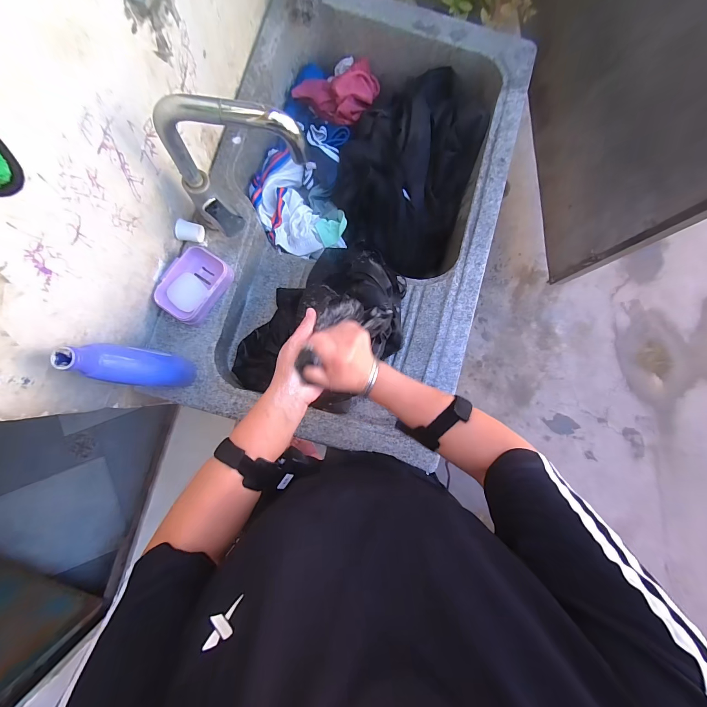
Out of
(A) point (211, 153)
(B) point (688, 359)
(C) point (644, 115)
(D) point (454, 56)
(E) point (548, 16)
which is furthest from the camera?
(B) point (688, 359)

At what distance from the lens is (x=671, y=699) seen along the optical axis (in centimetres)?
15.9

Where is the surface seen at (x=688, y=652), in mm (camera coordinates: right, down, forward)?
(186, 166, 172)

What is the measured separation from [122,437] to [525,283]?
188.5cm

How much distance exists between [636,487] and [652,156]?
3.909 ft

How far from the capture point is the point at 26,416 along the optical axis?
1.247 ft

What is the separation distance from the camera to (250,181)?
26.12 inches

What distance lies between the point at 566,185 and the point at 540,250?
25.7 centimetres

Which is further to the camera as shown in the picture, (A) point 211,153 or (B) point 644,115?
(B) point 644,115

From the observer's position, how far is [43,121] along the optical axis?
0.301 meters

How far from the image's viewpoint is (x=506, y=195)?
1450 millimetres

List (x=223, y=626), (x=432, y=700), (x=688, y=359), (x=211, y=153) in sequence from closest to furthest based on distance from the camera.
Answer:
(x=432, y=700) → (x=223, y=626) → (x=211, y=153) → (x=688, y=359)

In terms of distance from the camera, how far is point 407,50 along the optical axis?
66.3 centimetres

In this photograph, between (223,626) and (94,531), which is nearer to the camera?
(223,626)

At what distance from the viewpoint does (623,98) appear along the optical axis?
0.969 metres

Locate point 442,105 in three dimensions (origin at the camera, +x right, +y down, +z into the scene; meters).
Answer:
(0.189, -0.527, 0.659)

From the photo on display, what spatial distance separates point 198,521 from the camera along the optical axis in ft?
1.044

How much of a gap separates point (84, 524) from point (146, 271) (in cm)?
129.3

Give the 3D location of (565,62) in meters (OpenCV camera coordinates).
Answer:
(0.790, -1.087, 1.156)

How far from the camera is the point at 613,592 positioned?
8.28 inches

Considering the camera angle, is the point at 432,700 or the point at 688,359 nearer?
the point at 432,700

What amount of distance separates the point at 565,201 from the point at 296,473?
1463 mm

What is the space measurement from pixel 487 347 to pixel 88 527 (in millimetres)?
1794
